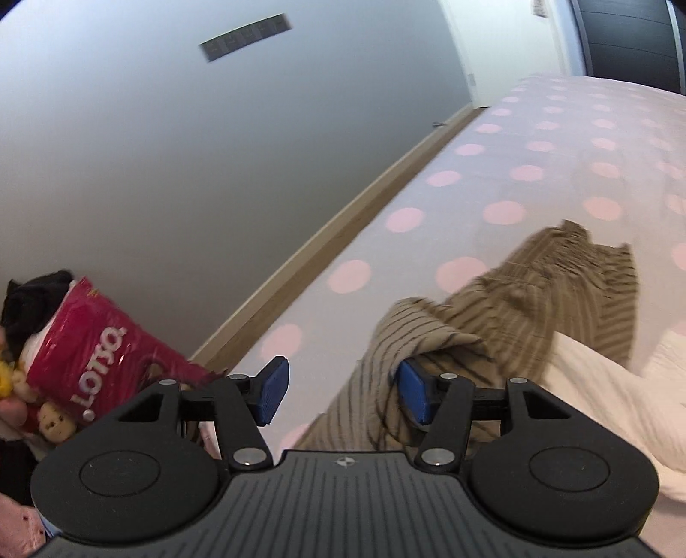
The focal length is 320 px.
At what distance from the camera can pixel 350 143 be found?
4.843 feet

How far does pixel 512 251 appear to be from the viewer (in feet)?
1.320

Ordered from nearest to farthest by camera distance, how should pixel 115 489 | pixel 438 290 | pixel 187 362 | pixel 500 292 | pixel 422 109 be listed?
pixel 115 489
pixel 500 292
pixel 438 290
pixel 187 362
pixel 422 109

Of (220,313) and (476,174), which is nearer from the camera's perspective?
(476,174)

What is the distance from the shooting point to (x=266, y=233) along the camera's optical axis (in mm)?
1333

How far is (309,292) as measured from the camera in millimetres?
521

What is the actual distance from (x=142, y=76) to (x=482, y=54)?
228.0cm

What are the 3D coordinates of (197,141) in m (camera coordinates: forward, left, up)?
(1.012, 0.551, 0.541)

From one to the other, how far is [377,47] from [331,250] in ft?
3.854

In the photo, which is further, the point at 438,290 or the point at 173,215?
the point at 173,215

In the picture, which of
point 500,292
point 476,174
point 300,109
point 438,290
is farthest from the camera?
point 300,109

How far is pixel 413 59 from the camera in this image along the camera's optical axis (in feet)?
5.181

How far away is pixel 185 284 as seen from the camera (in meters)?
1.141

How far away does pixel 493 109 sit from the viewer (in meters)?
0.826

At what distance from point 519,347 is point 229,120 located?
4.043 feet

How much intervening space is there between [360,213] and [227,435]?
1.632 meters

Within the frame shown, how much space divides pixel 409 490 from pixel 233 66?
1385 millimetres

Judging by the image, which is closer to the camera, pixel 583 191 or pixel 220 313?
pixel 583 191

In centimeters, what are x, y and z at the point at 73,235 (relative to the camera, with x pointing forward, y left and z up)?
(79.1, 93.4, 17.5)

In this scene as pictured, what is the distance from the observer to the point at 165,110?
890 mm

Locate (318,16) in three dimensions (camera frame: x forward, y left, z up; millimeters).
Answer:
(1116, 126, 1295)

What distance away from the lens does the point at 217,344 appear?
1.303 metres

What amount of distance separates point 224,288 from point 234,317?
148 millimetres
